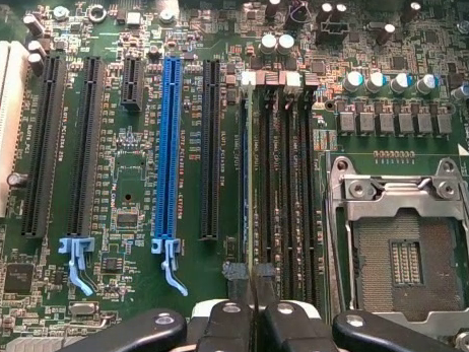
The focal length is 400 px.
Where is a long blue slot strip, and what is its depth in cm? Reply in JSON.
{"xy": [163, 243], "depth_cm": 18.3}
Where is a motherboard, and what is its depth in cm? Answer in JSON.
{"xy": [163, 152], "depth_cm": 19.7}
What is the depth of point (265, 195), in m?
0.199
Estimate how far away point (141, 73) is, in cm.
21.0
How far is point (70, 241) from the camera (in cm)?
17.8
